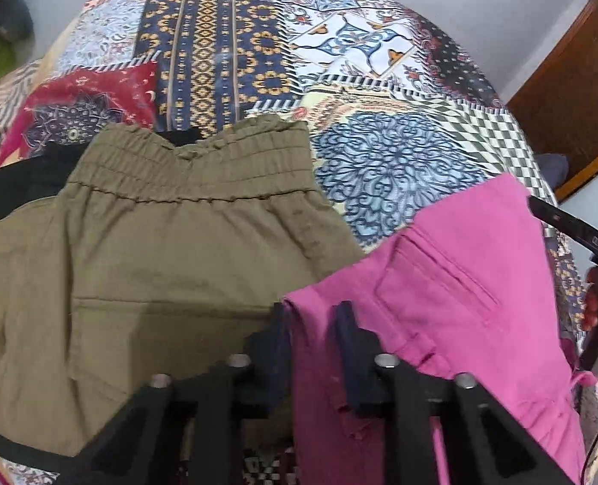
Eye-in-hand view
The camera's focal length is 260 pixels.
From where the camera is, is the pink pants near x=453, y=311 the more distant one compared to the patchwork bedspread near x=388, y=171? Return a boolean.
false

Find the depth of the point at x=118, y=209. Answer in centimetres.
13cm

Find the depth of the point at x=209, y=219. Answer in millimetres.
133mm

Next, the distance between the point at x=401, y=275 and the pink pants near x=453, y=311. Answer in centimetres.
3cm

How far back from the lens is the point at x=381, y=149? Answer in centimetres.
18cm

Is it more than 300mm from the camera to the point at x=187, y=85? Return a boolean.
false

